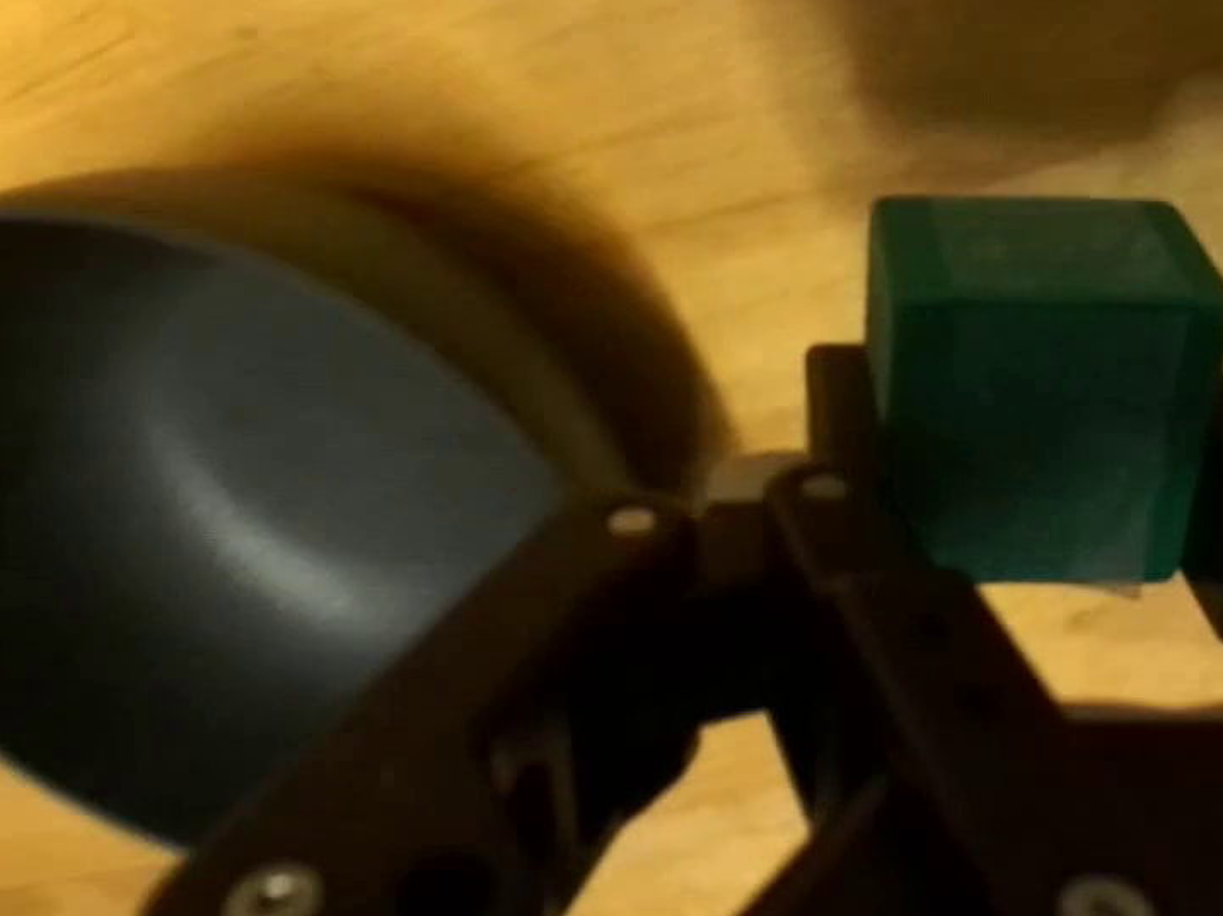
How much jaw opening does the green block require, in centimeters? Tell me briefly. About 3.8 cm across.
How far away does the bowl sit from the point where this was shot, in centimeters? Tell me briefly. Around 29.5 cm.
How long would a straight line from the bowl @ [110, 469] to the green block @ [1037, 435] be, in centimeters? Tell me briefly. ~24.4 cm
